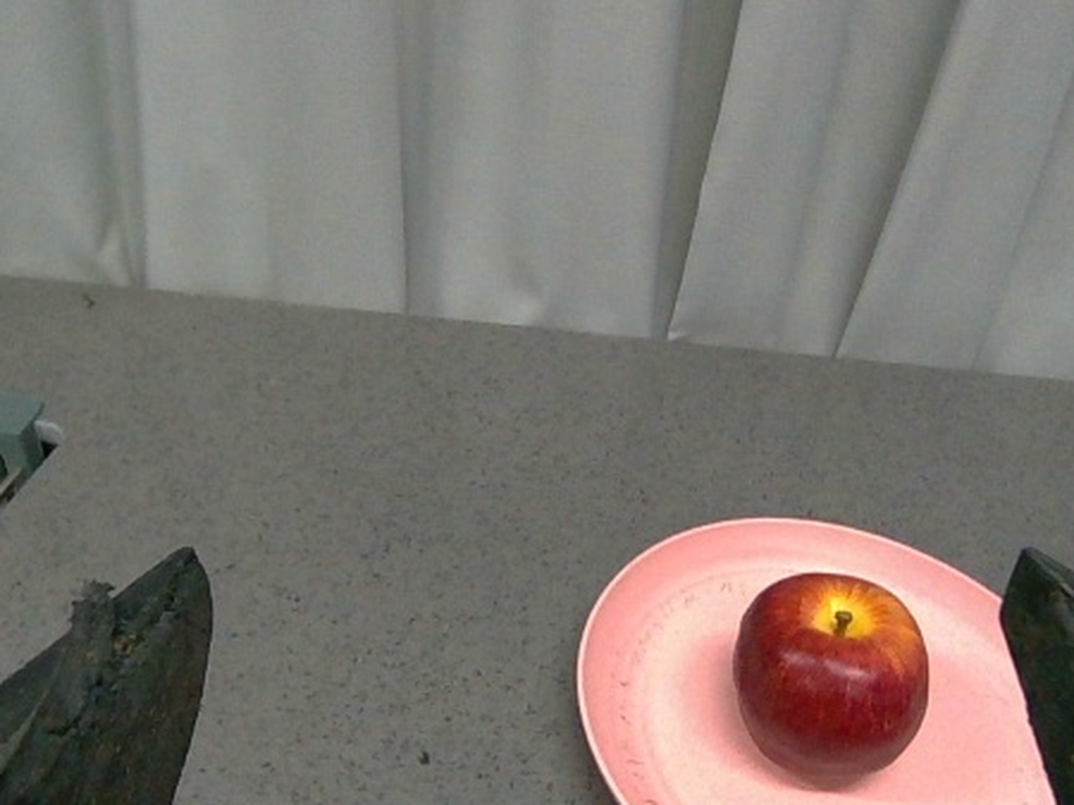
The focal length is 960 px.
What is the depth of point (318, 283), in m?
0.739
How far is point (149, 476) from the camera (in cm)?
56.5
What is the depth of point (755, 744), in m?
0.416
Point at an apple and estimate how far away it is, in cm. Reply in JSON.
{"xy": [831, 660], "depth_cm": 36.7}
